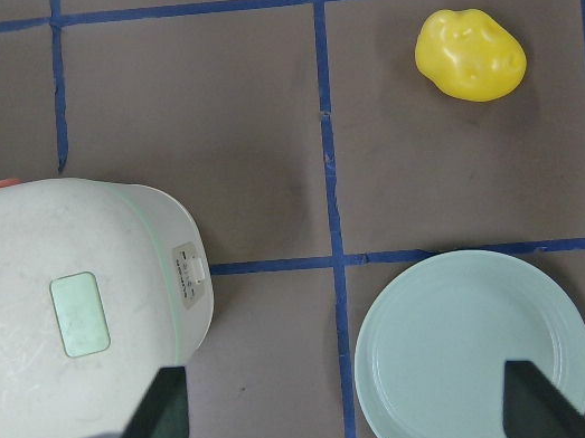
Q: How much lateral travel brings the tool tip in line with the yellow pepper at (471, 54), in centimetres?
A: 12.3 centimetres to the right.
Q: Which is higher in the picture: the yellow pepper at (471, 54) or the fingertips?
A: The yellow pepper at (471, 54).
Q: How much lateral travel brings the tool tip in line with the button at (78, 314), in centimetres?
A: 13.7 centimetres to the left.
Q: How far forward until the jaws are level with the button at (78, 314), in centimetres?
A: 12.6 centimetres.
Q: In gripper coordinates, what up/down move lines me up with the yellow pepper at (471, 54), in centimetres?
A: 14.1 centimetres up.
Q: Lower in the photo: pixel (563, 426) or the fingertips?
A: Pixel (563, 426).
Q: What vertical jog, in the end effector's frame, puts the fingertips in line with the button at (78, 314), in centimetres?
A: 2.4 centimetres down.
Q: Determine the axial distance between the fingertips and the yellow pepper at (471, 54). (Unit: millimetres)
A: 272 millimetres.
